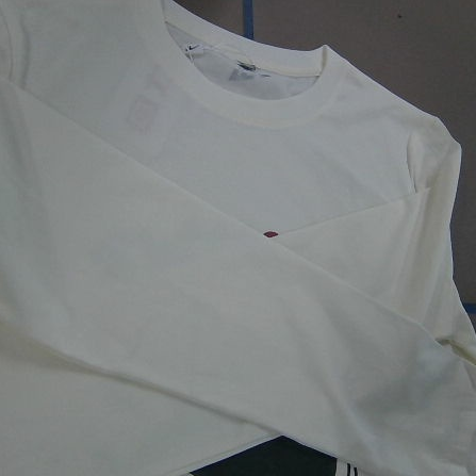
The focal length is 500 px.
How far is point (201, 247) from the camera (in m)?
0.374
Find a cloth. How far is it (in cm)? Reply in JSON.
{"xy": [182, 264], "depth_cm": 36.3}
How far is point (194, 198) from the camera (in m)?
0.383
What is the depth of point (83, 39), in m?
0.380
